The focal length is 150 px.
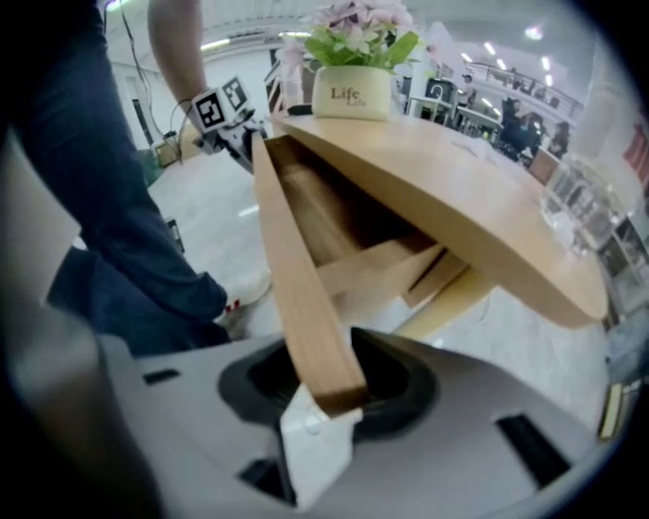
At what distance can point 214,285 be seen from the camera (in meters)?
0.384

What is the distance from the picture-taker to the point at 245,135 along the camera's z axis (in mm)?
243

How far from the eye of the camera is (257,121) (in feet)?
0.834

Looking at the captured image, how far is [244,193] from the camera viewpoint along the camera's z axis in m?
1.070

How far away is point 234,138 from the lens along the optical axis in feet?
0.744

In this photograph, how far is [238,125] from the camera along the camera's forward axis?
21.9 cm

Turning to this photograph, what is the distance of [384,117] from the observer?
17.4 centimetres
